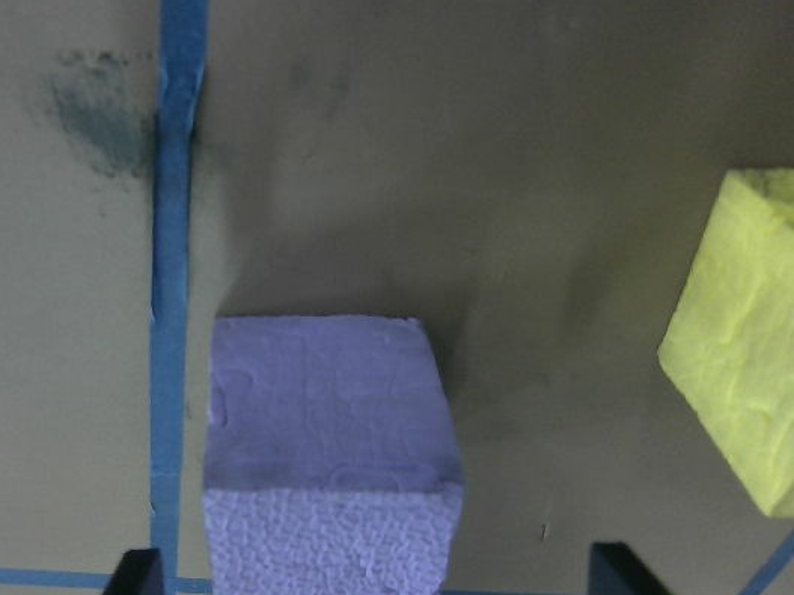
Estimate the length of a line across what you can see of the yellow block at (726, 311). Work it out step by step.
Actual size ≈ 7.2 cm
Edge pixels: (726, 176), (726, 457)
Size in the image = 457 - 176 = 281 px
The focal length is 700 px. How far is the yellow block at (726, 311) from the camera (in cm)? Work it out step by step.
Distance = focal length · actual size / size in the image = 700 · 7.2 / 281 = 17.9 cm
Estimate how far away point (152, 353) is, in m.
0.202
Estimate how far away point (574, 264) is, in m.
0.191
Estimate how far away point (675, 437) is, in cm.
23.2
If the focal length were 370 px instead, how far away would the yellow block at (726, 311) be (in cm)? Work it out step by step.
Distance = focal length · actual size / size in the image = 370 · 7.2 / 281 = 9.5 cm
